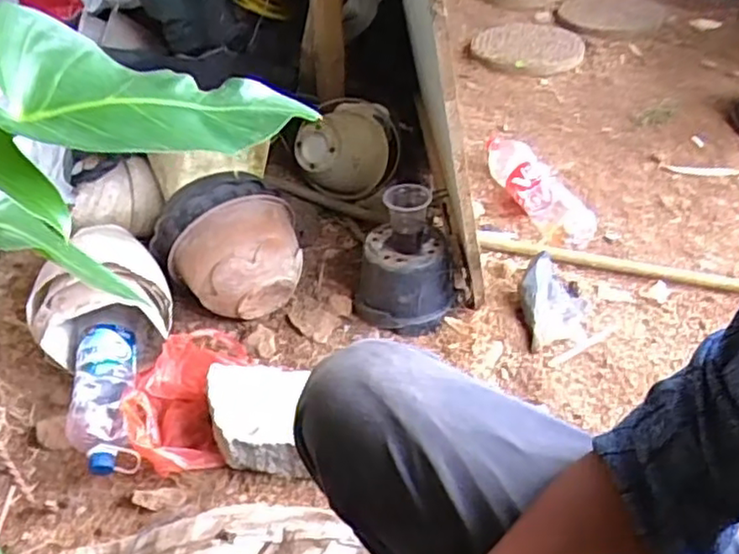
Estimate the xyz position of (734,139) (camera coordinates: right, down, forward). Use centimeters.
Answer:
(79.0, -29.7, 141.6)

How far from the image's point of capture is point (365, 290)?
112.0 centimetres

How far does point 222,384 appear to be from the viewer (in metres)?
0.938

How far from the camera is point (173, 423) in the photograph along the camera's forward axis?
38.54 inches

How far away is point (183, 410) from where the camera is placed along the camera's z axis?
995 mm

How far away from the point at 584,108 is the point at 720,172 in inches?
13.88

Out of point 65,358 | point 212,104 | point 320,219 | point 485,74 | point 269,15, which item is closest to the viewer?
point 212,104

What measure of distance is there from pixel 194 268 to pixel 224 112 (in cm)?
68.0

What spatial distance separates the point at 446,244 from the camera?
1.149 metres

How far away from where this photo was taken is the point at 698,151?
1.419 m

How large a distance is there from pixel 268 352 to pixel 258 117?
0.695m

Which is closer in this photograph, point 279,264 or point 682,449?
point 682,449

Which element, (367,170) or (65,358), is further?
(367,170)

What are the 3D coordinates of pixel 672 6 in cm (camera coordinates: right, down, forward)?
(90.7, -81.2, 196.8)

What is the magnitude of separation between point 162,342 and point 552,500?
2.624 ft

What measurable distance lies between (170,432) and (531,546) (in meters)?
0.704

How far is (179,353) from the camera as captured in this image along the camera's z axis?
3.461ft

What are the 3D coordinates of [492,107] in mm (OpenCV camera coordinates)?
(297, -408, 1604)

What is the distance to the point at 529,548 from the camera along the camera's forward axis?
0.377 metres

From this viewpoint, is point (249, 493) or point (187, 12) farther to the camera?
point (187, 12)

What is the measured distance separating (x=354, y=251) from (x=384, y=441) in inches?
35.75

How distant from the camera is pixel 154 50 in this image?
1562mm

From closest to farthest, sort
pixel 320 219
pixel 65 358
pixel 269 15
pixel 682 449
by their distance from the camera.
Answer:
pixel 682 449 < pixel 65 358 < pixel 320 219 < pixel 269 15
